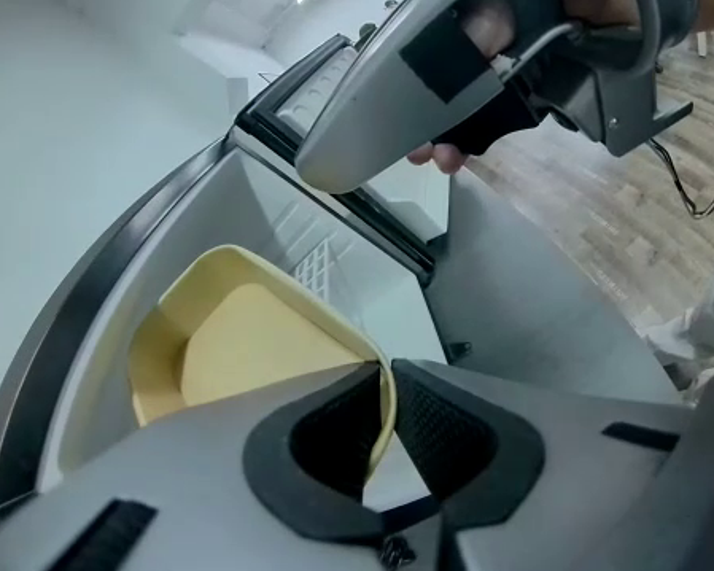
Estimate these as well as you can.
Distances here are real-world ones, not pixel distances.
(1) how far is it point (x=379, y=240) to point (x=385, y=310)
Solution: 162 mm.
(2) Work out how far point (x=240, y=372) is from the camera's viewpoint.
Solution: 162 mm.
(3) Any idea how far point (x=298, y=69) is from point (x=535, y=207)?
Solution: 1417 mm.
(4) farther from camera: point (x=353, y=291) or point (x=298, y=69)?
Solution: Point (x=353, y=291).
